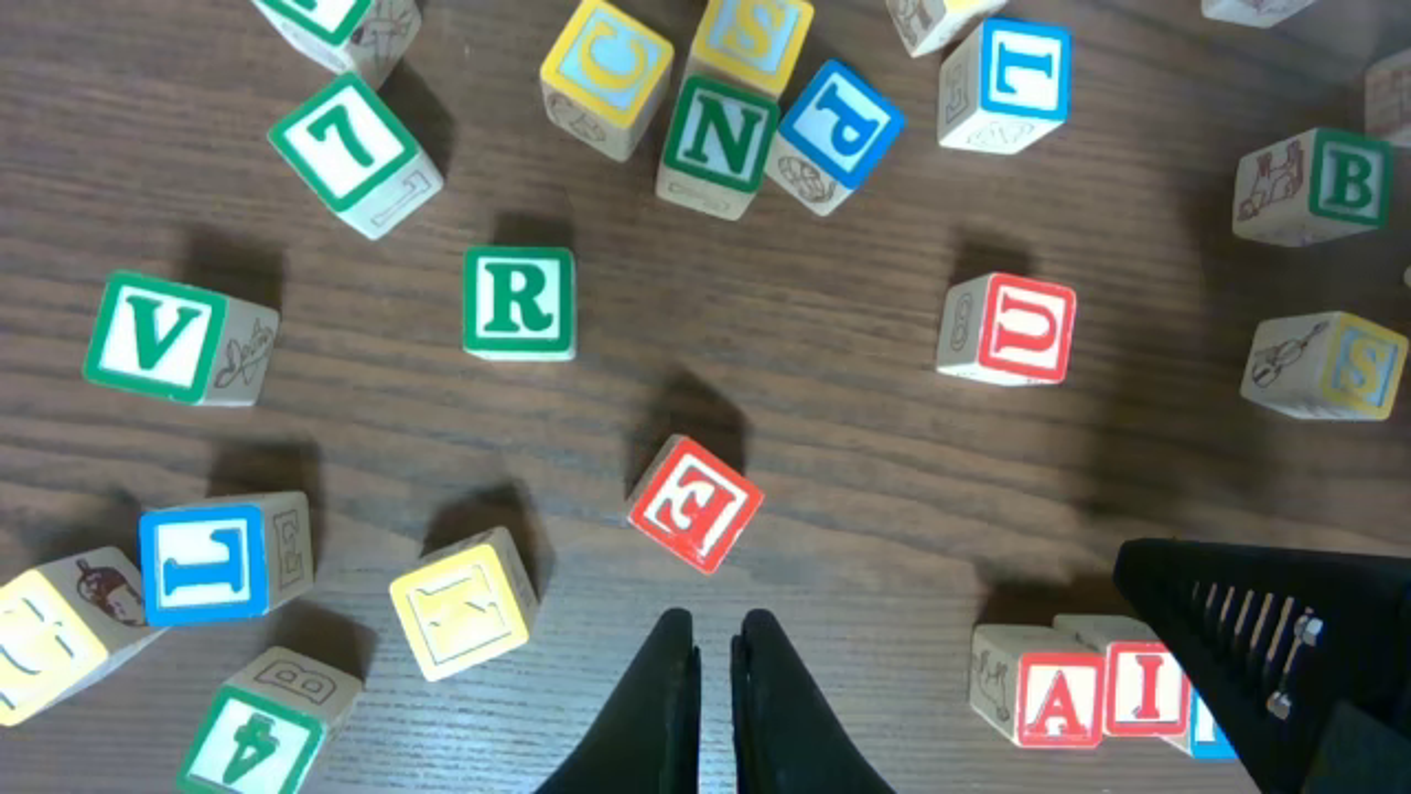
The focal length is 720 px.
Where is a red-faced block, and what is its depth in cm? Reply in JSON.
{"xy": [693, 503], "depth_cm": 20.6}
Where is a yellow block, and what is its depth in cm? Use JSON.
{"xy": [746, 45], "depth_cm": 21.0}
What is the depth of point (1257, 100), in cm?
26.8
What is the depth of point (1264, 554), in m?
0.190
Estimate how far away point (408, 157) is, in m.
0.196
